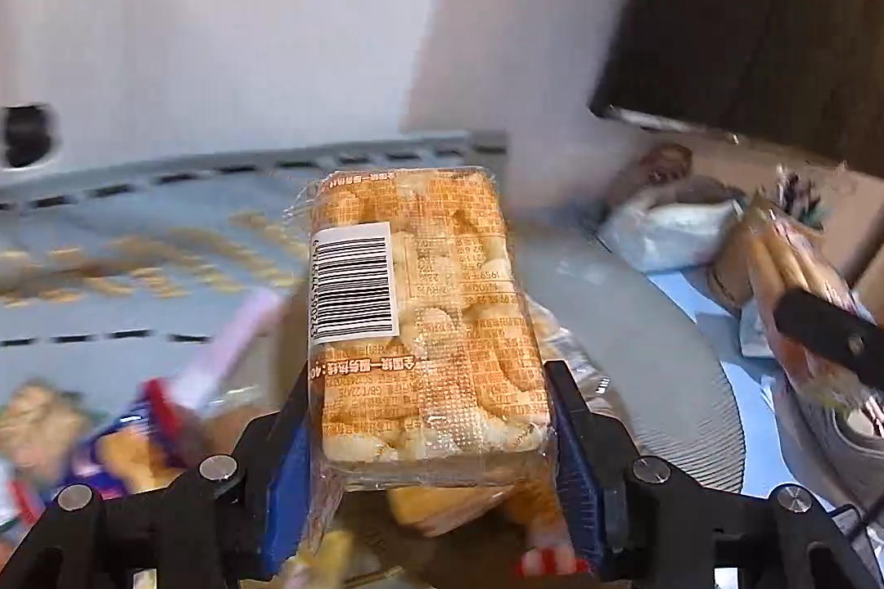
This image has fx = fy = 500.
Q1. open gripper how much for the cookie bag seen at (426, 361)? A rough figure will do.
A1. That'd be about 5 cm.

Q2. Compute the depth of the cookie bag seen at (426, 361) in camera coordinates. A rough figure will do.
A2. Depth: 10 cm.

